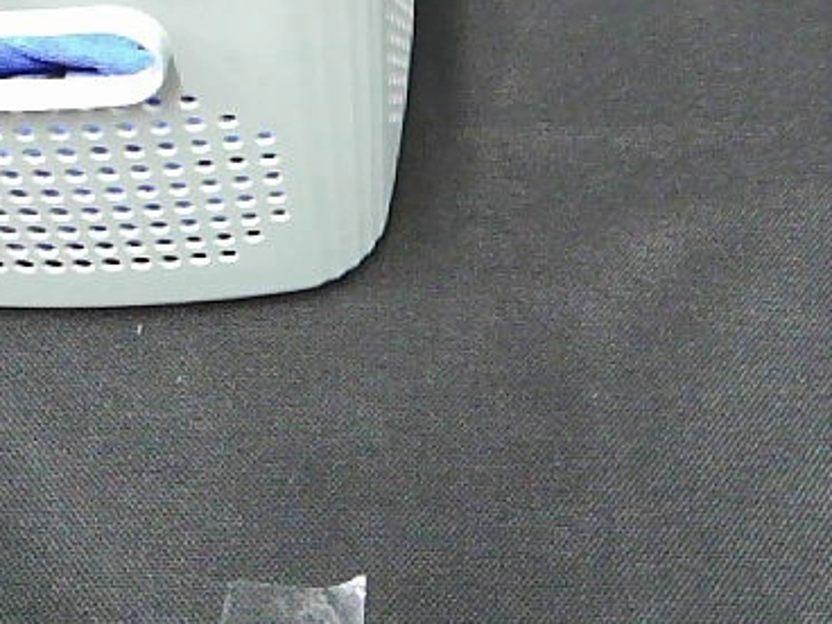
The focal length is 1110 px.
Operator: Which sideways move, left or right, gets the gripper away from the grey perforated laundry basket located at 227,172?
Robot: right
Operator: If the gripper moves 50 cm straight forward, do its fingertips overshoot the position level with the grey perforated laundry basket located at 227,172? Reply YES or NO.
Robot: YES
